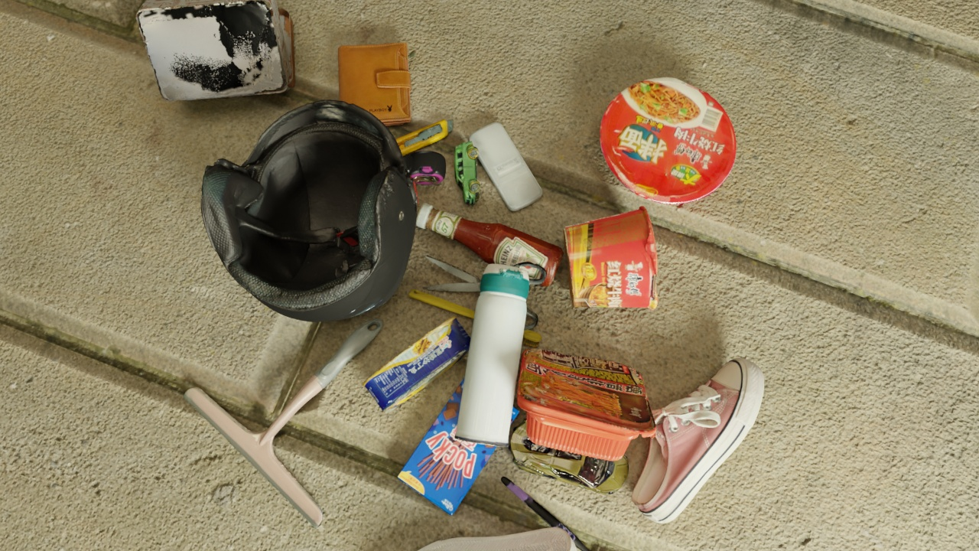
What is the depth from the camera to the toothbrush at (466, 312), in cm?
95.3
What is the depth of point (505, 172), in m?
1.00
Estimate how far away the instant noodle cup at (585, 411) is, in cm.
86.5
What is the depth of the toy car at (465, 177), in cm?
99.8
